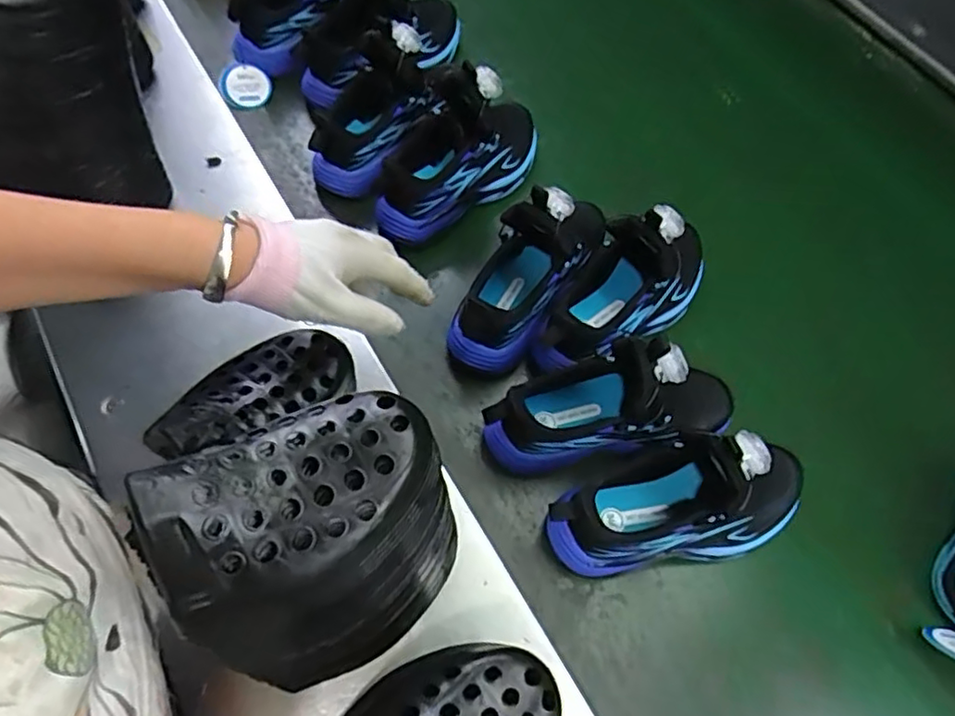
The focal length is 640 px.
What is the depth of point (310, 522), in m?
0.309
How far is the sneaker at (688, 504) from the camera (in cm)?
46.0
